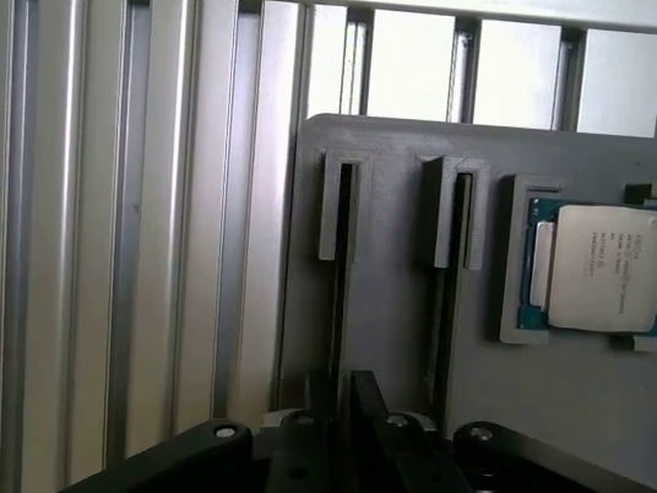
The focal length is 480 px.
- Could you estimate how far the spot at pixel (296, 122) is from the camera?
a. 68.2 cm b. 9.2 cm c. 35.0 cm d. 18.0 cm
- d. 18.0 cm
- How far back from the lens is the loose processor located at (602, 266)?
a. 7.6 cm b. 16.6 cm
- b. 16.6 cm
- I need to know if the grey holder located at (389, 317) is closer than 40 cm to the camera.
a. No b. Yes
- b. Yes
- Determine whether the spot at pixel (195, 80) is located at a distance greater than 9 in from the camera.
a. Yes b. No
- b. No
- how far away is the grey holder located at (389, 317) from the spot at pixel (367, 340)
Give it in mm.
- 12 mm
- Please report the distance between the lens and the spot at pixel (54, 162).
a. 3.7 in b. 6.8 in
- b. 6.8 in
